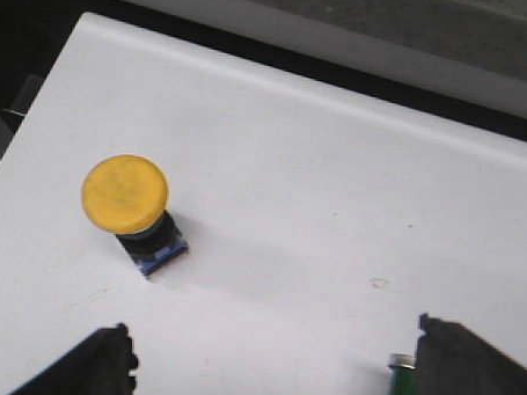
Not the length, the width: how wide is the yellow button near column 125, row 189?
38 mm
